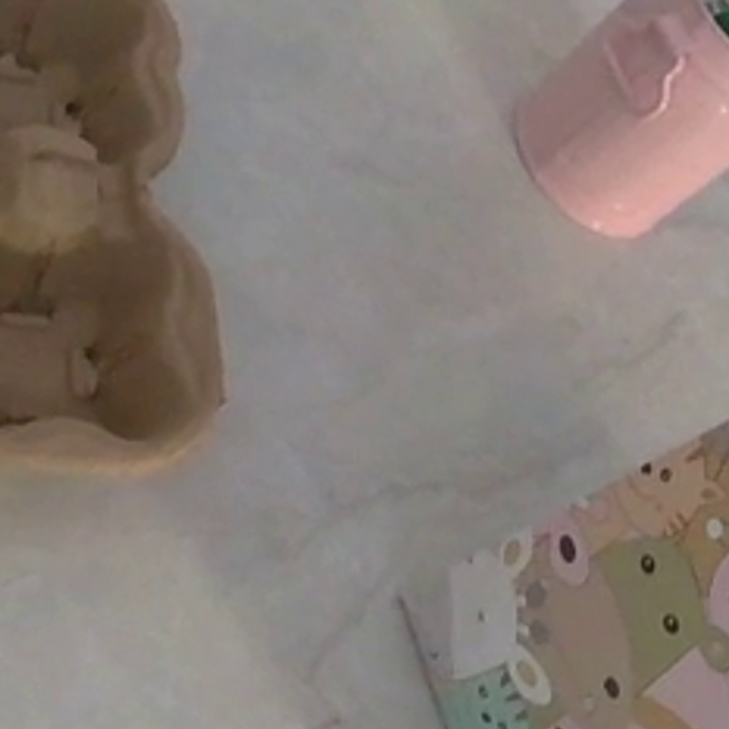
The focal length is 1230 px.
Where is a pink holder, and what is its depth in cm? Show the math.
Position in the image: (658, 104)
Opposite edges: (586, 42), (712, 177)
Span in pixels = √((712 − 586)² + (177 − 42)²) = 185 px
Physical span ≈ 8.3 cm
Distance = focal length × physical span ÷ span in pixels = 1230 × 8.3 ÷ 185 = 55.2 cm
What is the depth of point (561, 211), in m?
0.588
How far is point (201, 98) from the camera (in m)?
0.519
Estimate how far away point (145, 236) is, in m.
0.417
